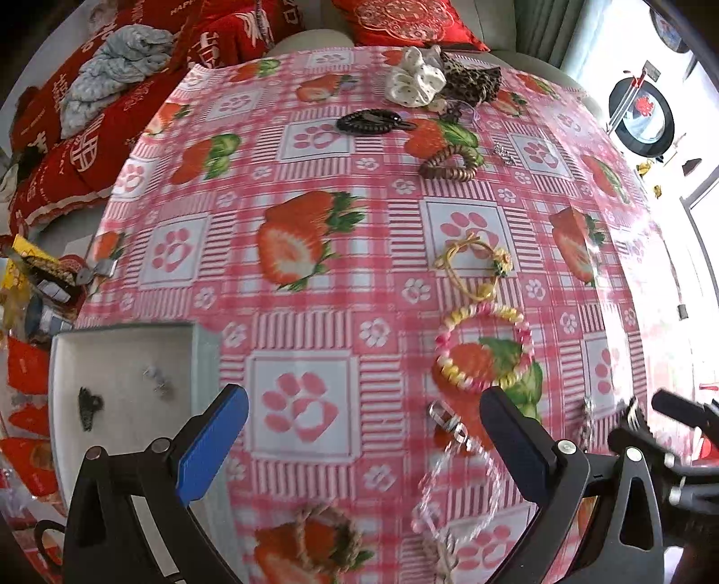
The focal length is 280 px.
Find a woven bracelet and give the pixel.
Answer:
(324, 535)

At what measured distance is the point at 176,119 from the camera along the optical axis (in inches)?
10.77

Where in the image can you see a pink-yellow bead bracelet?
(483, 346)

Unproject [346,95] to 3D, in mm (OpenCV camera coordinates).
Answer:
(-20, -258, 266)

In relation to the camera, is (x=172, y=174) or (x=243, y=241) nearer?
(x=243, y=241)

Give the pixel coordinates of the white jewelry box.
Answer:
(68, 360)

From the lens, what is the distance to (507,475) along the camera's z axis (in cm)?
14.5

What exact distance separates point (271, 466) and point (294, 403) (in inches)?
1.82

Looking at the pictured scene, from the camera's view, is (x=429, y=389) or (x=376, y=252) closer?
(x=429, y=389)

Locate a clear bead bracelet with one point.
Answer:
[459,485]

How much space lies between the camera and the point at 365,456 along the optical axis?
15.3 cm

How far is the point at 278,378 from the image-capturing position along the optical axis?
0.553 feet

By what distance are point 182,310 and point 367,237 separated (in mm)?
155

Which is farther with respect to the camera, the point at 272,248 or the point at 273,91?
the point at 273,91

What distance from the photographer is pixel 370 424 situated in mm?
159

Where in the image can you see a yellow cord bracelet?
(477, 265)

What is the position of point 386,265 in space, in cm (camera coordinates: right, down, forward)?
(1.7, -2.9, 19.2)

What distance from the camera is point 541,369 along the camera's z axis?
16.7 cm

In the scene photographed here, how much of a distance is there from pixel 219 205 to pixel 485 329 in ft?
0.79

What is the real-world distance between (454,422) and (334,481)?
0.276 ft

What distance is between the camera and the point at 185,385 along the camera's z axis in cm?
16.0

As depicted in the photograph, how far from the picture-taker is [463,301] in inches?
7.23
